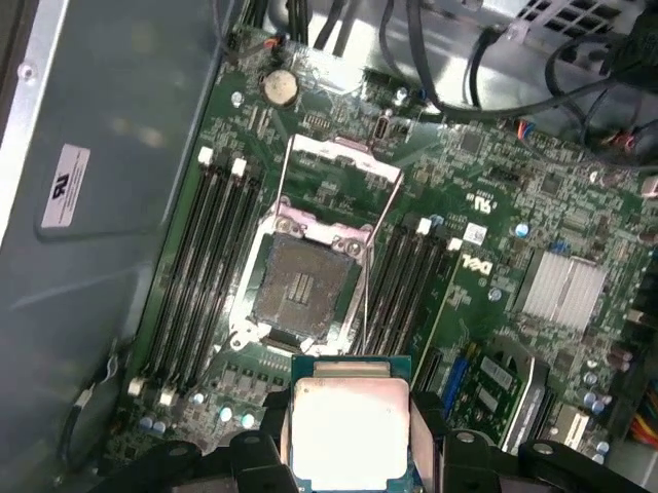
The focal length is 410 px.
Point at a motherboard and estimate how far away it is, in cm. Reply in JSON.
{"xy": [343, 225], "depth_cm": 24.8}
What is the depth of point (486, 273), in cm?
26.5
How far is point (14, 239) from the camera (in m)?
0.130
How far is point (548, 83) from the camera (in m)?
0.246
